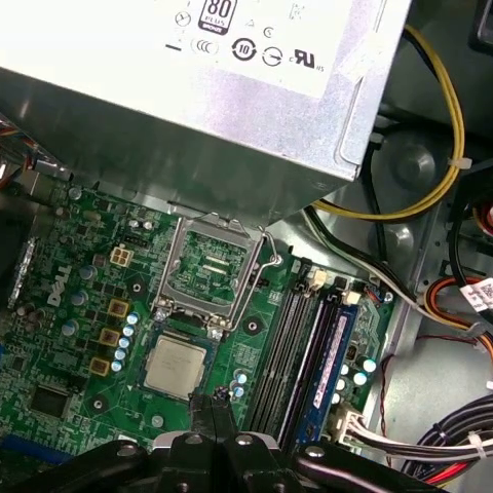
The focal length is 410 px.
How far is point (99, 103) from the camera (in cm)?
11.9
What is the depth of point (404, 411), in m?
0.261
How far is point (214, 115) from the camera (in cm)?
11.4
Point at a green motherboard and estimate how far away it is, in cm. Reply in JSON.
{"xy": [74, 307], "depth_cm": 25.3}
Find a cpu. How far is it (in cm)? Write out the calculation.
Pixel: (174, 367)
Endpoints: (148, 357), (201, 377)
Size in the image = √((201 - 148)² + (377 - 357)²) = 57 px
Real size ≈ 3.4 cm
Distance from the camera = focal length × real size / size in the image = 410 × 3.4 / 57 = 24.5 cm
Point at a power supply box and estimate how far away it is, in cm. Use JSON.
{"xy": [167, 91], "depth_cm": 11.5}
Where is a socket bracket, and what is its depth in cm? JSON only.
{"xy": [212, 265], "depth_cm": 25.5}
